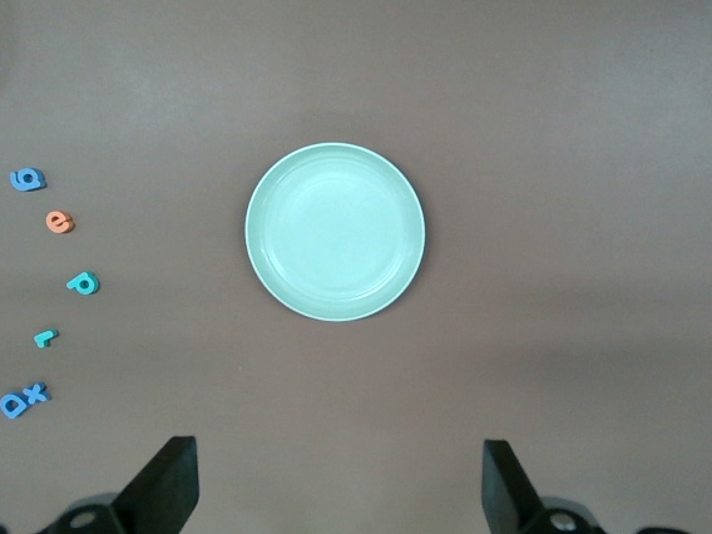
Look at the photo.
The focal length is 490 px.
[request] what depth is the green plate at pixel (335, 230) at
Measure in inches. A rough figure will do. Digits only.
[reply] 22
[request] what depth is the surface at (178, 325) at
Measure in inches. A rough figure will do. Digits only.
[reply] 24
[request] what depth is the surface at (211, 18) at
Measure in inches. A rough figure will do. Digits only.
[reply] 21
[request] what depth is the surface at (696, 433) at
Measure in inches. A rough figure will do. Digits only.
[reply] 23
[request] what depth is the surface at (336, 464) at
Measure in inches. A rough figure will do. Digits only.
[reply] 24
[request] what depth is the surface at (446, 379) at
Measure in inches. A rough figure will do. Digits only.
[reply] 23
